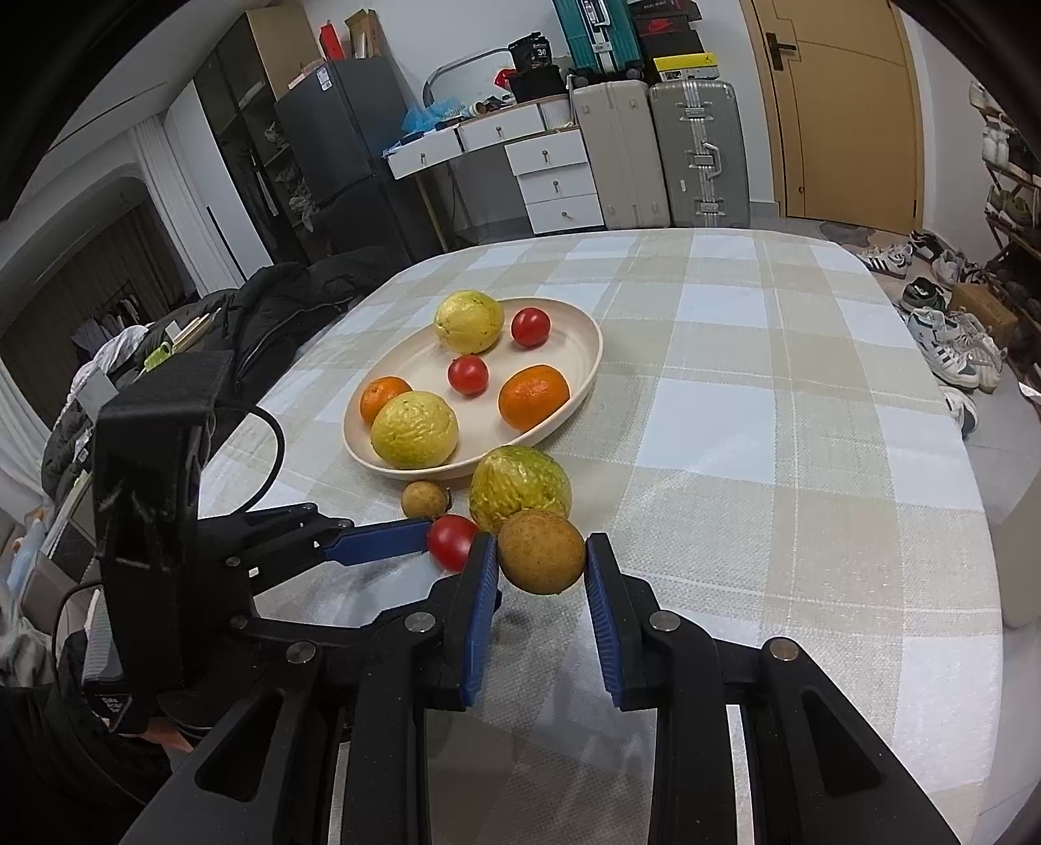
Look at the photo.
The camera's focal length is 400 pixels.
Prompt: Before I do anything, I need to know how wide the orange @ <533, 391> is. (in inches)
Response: About 1.7 inches.

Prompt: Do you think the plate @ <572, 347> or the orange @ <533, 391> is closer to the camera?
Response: The orange.

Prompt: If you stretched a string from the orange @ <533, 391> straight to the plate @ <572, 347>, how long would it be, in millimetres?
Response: About 85 millimetres.

